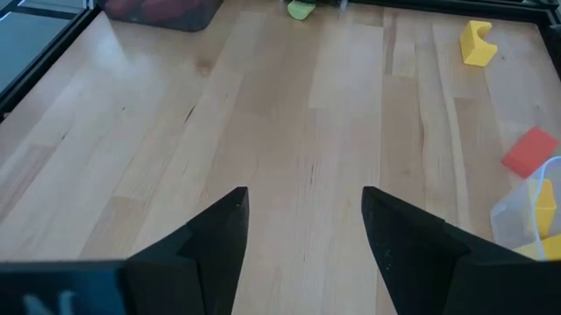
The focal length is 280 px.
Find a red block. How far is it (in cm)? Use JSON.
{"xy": [530, 152], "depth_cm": 32.0}
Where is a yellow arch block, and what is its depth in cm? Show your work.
Location: (479, 51)
Edge pixels: (478, 21), (478, 66)
Apparent size = 66 - 21 = 45 px
Actual size ~ 6.9 cm
Distance from the camera = focal length * actual size / apparent size = 280 * 6.9 / 45 = 42.9 cm
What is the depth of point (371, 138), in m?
0.34
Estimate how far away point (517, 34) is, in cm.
44.6
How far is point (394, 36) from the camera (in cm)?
44.2
